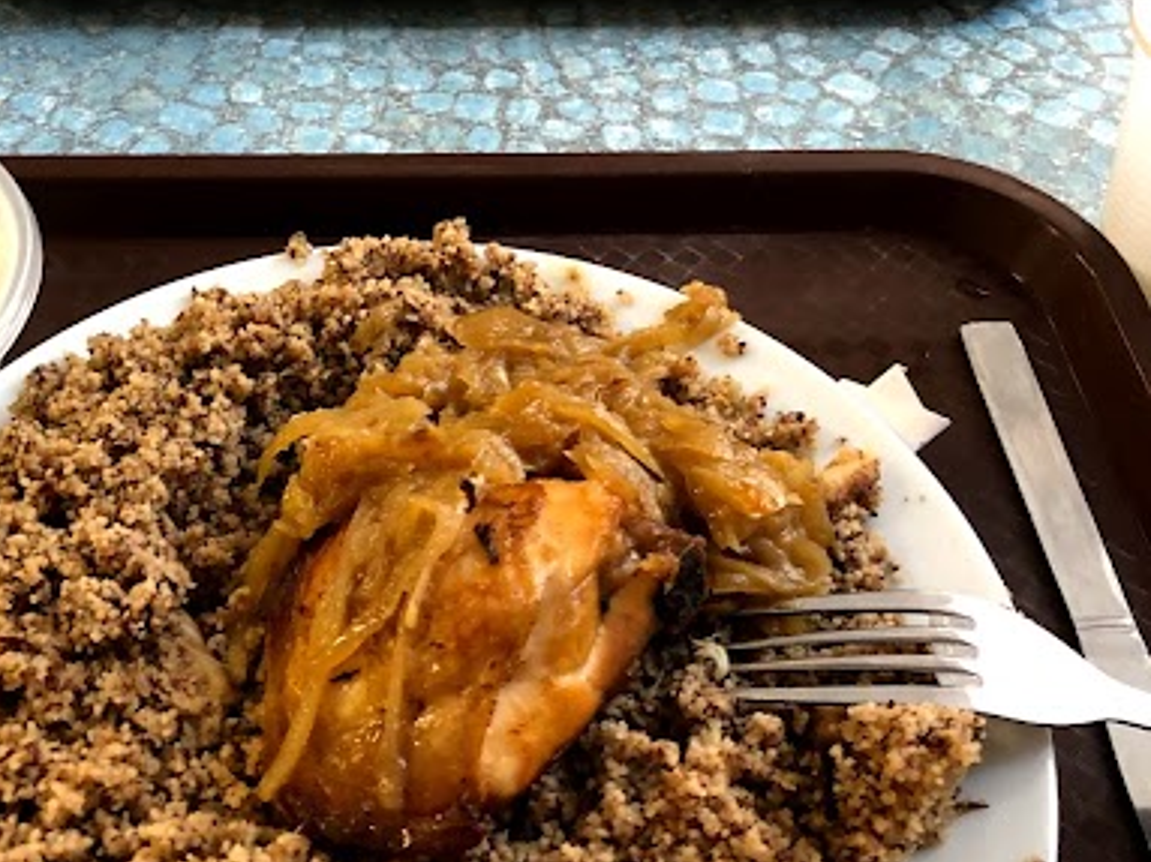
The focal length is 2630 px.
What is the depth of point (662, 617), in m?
0.634
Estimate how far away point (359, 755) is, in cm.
60.5
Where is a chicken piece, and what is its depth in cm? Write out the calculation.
Location: (467, 665)
Edge pixels: (283, 809), (653, 524)
Span in pixels = sqrt((653 - 283)^2 + (809 - 524)^2) = 467 px
Real span: about 10.8 cm
Distance = focal length * real span / span in pixels = 2630 * 10.8 / 467 = 60.8 cm
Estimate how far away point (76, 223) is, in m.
0.790
